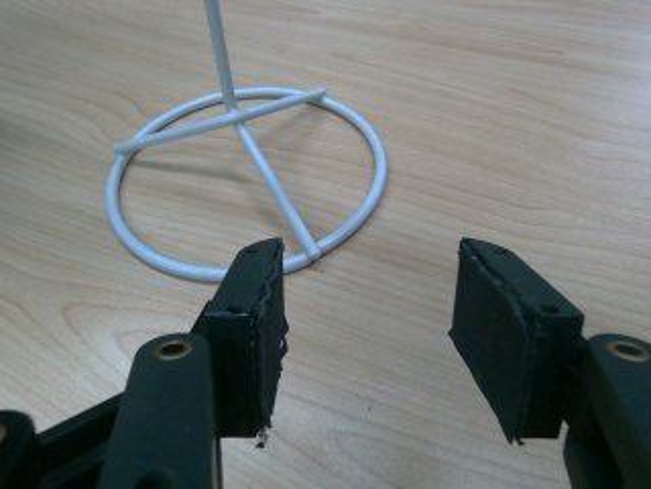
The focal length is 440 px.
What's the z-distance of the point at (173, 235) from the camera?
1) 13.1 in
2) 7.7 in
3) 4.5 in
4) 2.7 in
2
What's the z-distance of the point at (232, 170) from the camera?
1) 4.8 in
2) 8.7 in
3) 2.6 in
2
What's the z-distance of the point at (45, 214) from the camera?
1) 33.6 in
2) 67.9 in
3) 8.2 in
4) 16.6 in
3
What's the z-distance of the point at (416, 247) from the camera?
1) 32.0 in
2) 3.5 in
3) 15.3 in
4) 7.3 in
4
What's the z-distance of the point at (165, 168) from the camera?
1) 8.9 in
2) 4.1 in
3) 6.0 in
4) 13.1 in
1
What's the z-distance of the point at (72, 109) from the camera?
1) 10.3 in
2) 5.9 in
1
